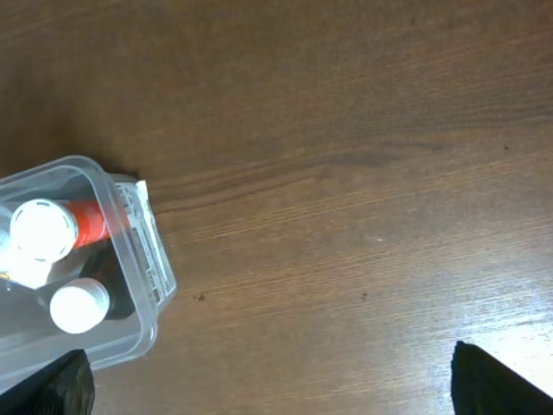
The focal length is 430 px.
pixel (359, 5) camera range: 34 cm
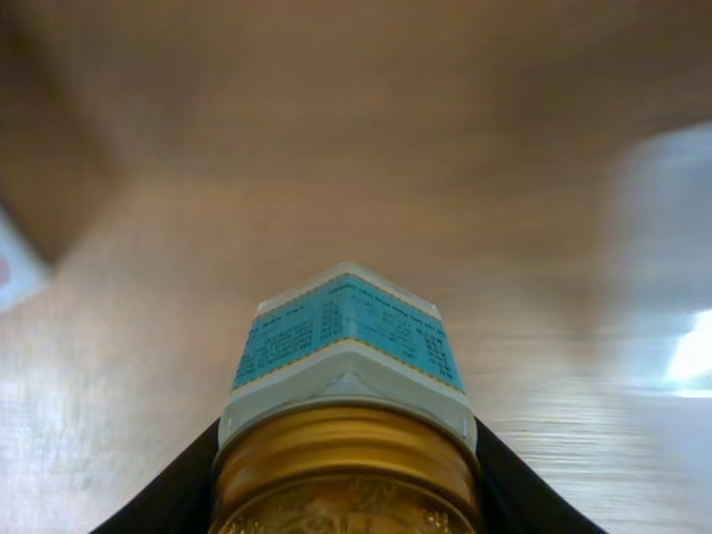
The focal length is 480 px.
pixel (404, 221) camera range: 18 cm
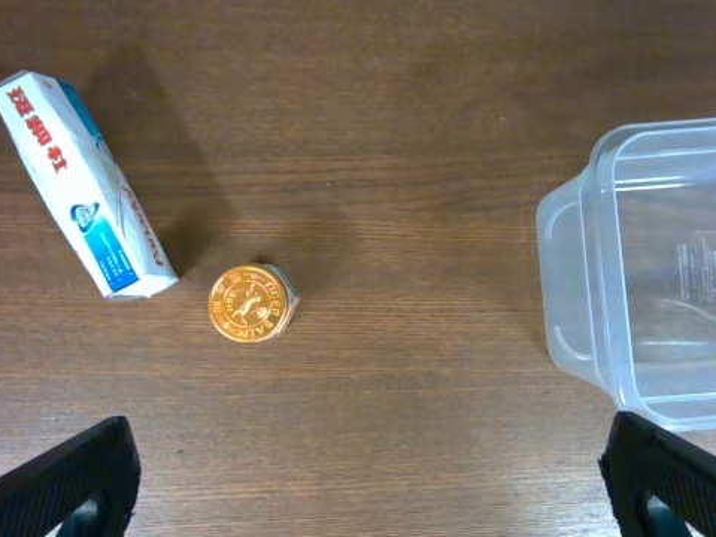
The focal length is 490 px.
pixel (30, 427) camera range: 29 cm
